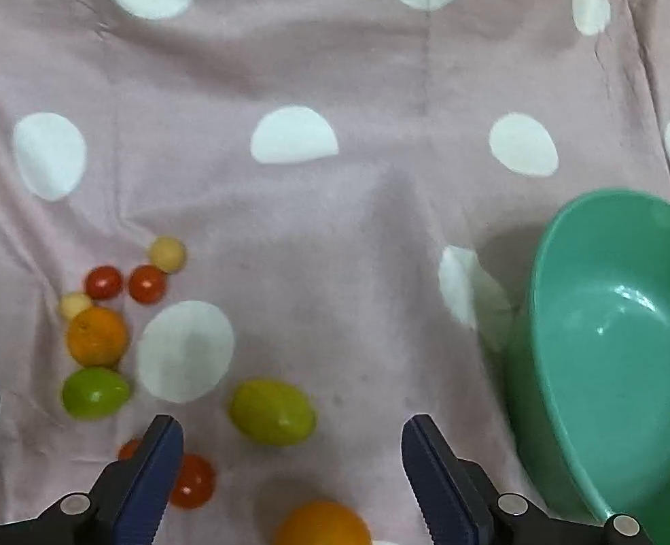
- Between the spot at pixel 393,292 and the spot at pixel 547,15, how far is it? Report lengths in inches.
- 12.1 inches
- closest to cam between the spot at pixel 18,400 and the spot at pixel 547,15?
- the spot at pixel 18,400
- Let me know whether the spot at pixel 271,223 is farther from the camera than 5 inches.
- yes
